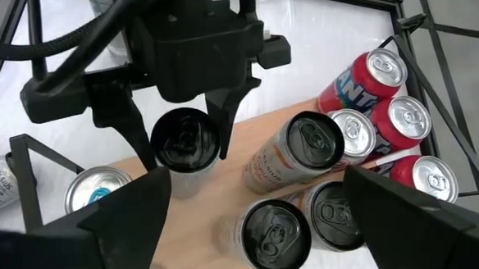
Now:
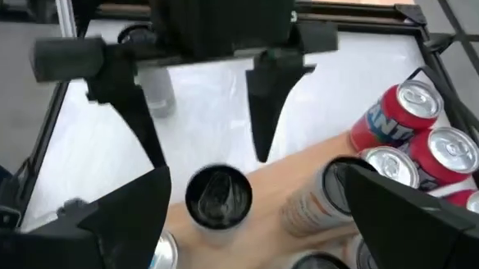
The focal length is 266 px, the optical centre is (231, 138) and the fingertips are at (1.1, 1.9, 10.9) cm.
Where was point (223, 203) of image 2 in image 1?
[190, 147]
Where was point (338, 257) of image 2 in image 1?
[293, 204]
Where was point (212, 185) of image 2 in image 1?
[180, 130]
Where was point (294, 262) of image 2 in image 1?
[250, 208]
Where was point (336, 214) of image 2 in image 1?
[298, 166]
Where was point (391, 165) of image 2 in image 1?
[353, 127]
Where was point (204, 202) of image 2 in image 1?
[171, 145]
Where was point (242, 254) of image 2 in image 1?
[204, 207]
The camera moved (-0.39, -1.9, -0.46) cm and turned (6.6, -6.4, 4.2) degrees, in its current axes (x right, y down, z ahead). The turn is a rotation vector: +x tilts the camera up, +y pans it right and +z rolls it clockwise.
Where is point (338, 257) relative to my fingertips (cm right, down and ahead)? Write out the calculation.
In image 1: (293, 204)
Lens distortion: small, but there's too little parallax to triangulate reliably
Depth ≈ 20.6 cm
Right of the camera = (x - centre x) · depth / focal length = (338 - 231) · 20.6 / 266 = 8.3 cm
Down from the camera = (y - centre y) · depth / focal length = (257 - 138) · 20.6 / 266 = 9.2 cm
Offset = (right, down, depth) - fingertips = (8.3, 9.2, 20.6) - (1.1, 1.9, 10.9) = (7.2, 7.3, 9.7) cm
Between the fingers? no
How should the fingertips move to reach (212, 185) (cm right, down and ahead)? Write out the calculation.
In image 1: (180, 130)
Lens distortion: small
Without the rotation = (180, 130) rotated by (-6.6, 6.4, -4.2) degrees = (211, 163)
Disparity in y = 163 - 185 = -22 px
Pixels from centre = 163 - 138 = 25 px
Depth = (focal length · move down - pixels from centre · move ahead) / disparity = (266 · (-1.9) - 25 · (-0.46)) / (-22) = (-505.4 - (-11.5)) / (-22) = -493.9 / (-22) = 22.4 cm
Right of the camera = (x - centre x) · depth / focal length = (212 - 231) · 22.4 / 266 = -1.6 cm
Down from the camera = (y - centre y) · depth / focal length = (185 - 138) · 22.4 / 266 = 4.0 cm
Offset = (right, down, depth) - fingertips = (-1.6, 4.0, 22.4) - (1.1, 1.9, 10.9) = (-2.7, 2.1, 11.5) cm
Between the fingers? no
